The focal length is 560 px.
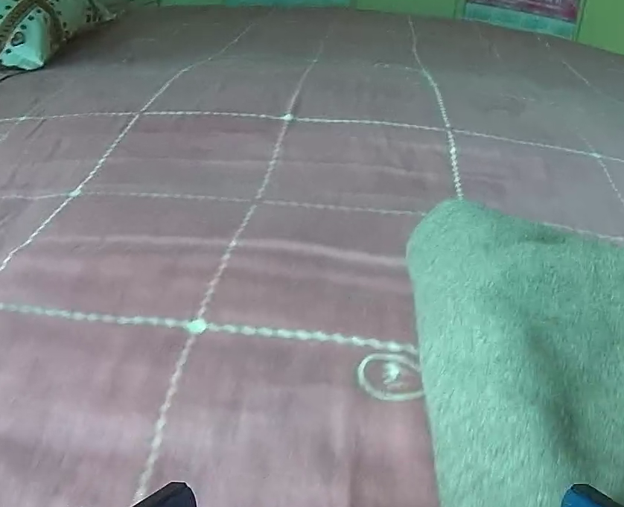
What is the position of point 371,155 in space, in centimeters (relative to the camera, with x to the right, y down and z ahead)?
(4.8, -8.3, 46.4)

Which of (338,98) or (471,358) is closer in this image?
(471,358)

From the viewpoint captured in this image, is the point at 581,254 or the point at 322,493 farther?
the point at 581,254

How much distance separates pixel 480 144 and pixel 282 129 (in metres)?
0.180

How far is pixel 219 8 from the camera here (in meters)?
1.221

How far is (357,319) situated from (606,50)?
1230 mm

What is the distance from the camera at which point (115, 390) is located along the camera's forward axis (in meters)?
0.238

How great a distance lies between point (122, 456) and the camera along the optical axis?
0.207m

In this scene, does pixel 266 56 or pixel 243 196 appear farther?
pixel 266 56

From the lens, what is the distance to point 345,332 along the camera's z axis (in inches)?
10.84

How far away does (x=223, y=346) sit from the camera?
0.265 metres

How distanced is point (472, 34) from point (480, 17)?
29.74 inches

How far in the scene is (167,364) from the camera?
253 mm

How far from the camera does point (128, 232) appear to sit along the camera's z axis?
36.0 cm

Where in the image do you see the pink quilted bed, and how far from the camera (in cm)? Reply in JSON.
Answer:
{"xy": [158, 257], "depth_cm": 33.3}

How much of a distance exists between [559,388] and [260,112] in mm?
415

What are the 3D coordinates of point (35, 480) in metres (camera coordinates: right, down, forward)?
(-0.115, 0.085, 0.194)

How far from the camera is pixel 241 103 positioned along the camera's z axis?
1.830 feet
